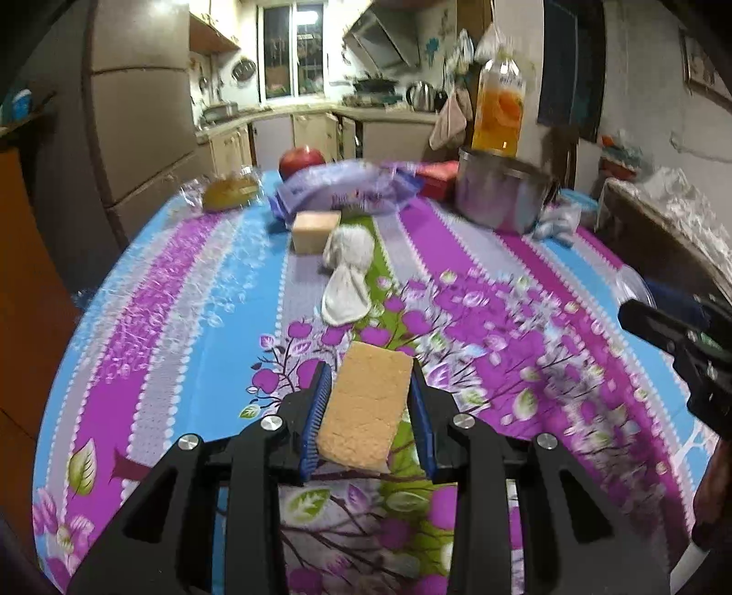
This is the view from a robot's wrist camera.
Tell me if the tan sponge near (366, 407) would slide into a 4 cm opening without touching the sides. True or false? True
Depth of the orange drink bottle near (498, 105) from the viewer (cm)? The orange drink bottle near (498, 105) sits about 36.0 cm away.
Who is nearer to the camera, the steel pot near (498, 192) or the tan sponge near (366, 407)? The tan sponge sits closer.
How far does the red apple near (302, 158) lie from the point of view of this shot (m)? 0.392 m, roughly.
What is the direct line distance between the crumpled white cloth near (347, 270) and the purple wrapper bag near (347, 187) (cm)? That's roughly 13.2 cm.
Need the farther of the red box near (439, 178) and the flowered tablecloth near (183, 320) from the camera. The red box is the more distant one.
